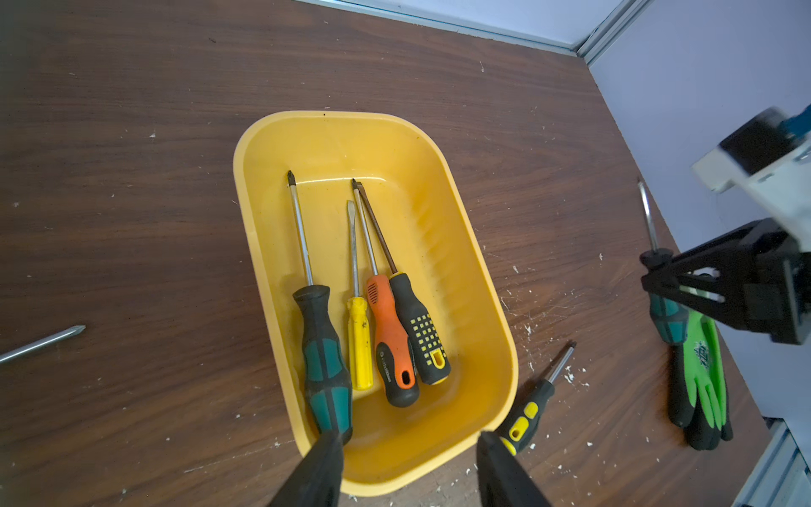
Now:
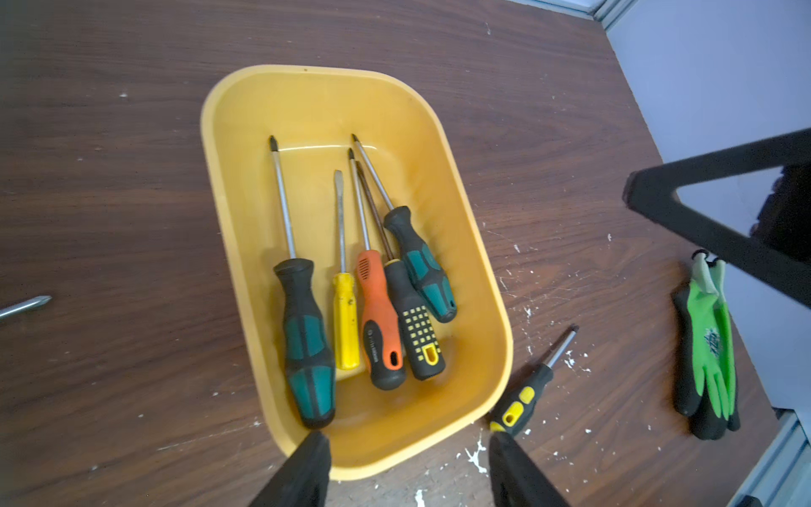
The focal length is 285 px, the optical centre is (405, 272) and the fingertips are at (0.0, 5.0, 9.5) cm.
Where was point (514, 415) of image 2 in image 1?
[520, 430]
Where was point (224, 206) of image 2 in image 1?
[255, 240]
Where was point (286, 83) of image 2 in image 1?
[307, 125]
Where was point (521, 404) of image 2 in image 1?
[526, 420]
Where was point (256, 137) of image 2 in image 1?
[275, 172]
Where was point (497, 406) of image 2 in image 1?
[505, 422]
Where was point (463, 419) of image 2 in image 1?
[474, 435]
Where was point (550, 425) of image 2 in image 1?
[553, 439]
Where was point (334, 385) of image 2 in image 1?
[351, 405]
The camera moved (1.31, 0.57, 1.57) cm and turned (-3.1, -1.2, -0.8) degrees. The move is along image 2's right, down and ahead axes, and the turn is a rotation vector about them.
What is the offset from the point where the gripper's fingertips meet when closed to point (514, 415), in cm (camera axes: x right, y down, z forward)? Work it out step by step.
Match in image 1: (520, 430)
Lens distortion: small
Corrected for the turn = (520, 430) rotated by (3.1, 1.2, 0.8) degrees = (522, 413)
Parallax in x = 522 − 514 = 8 px, too small to triangulate
Depth ≈ 24.3 cm
Right of the camera ≈ 9.3 cm
Down from the camera ≈ 11.3 cm
Offset = (right, down, depth) − fingertips = (9.3, 11.3, 24.3) − (0.0, 5.0, 9.5) = (9.3, 6.3, 14.8) cm
Between the fingers? no
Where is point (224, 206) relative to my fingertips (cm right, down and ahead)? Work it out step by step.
Match in image 1: (255, 240)
Lens distortion: small
Corrected for the turn = (255, 240) rotated by (3.1, 1.2, 0.8) degrees = (262, 223)
Parallax in x = 262 − 224 = 38 px
Pixels from centre = 262 − 405 = -143 px
Depth = (focal length × move right − pixels from centre × move ahead) ÷ parallax = (285 × 1.31 − (-143) × 1.57) ÷ 38 = (373.35 − (-224.51)) ÷ 38 = 597.86 ÷ 38 = 15.7 cm
Right of the camera ≈ -10.0 cm
Down from the camera ≈ -3.4 cm
Offset = (right, down, depth) − fingertips = (-10.0, -3.4, 15.7) − (0.0, 5.0, 9.5) = (-10.0, -8.4, 6.2) cm
Between the fingers? no
